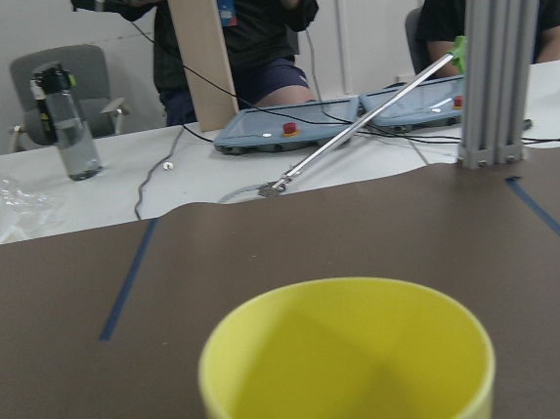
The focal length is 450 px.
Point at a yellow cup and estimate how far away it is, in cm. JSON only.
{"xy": [344, 348], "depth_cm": 15.2}
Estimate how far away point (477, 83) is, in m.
0.474
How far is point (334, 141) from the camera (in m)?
0.807
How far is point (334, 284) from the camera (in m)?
0.151
